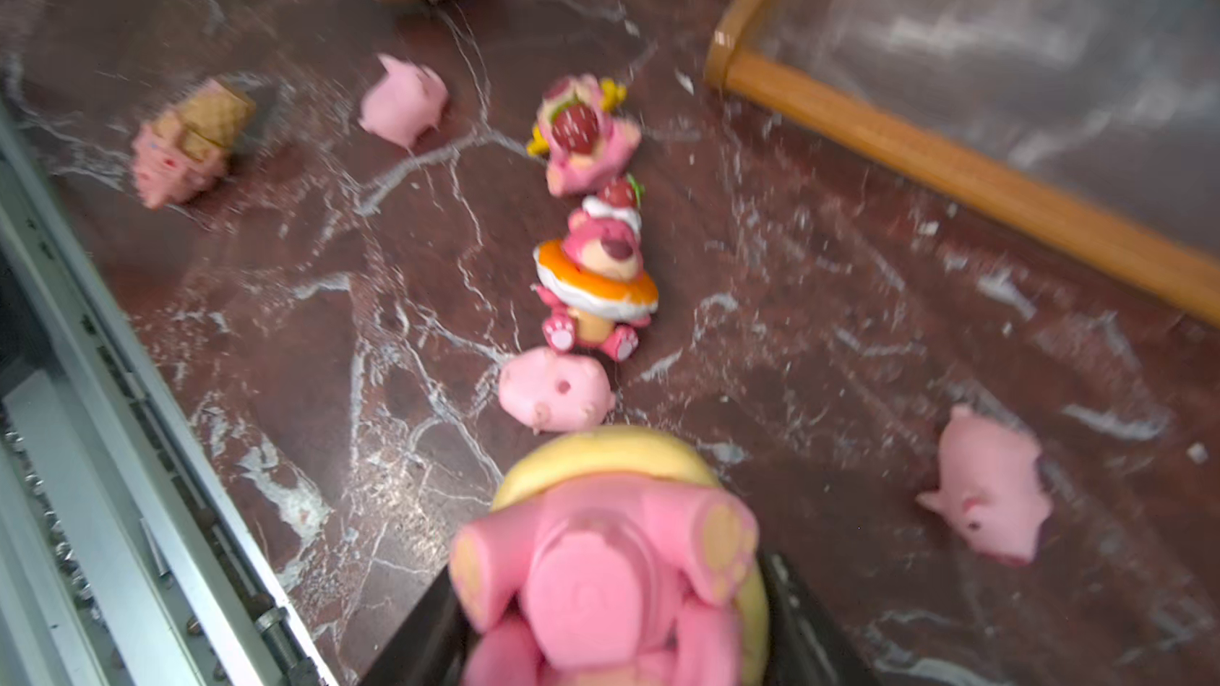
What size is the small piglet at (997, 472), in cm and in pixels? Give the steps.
Real size: about 4.2 cm
Edge pixels: (968, 543), (1015, 431)
Size in pixels = sqrt((1015 - 968)^2 + (543 - 431)^2) = 121 px
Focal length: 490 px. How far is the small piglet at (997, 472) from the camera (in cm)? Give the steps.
Distance = focal length * real size / size in pixels = 490 * 4.2 / 121 = 17.0 cm
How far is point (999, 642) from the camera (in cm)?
17.8
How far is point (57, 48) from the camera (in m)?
0.334
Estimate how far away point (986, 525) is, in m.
0.168
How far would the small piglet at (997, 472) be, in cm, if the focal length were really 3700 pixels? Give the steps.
Distance = focal length * real size / size in pixels = 3700 * 4.2 / 121 = 128.4 cm
